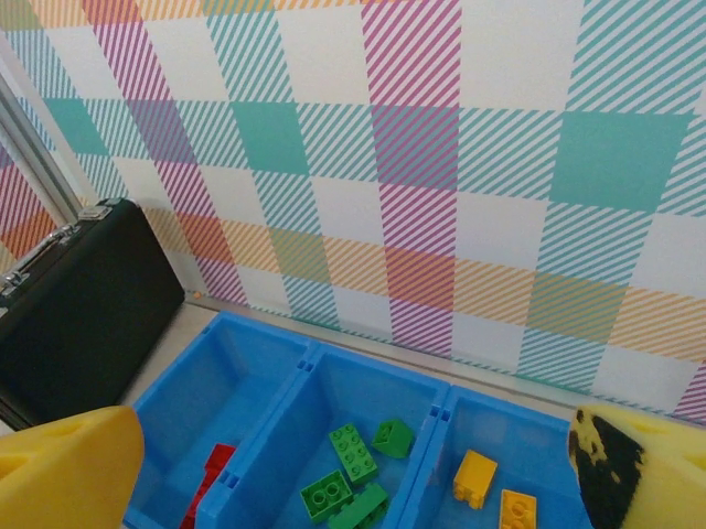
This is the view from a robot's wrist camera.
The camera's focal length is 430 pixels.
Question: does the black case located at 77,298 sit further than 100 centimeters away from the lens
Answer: No

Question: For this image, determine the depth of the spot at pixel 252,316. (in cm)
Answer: 73.5

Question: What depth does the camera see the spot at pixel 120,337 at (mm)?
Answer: 596

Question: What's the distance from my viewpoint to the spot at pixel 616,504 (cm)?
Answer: 7.8

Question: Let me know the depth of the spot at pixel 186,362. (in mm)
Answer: 516

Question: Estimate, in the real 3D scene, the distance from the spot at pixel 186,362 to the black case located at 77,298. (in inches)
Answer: 6.1

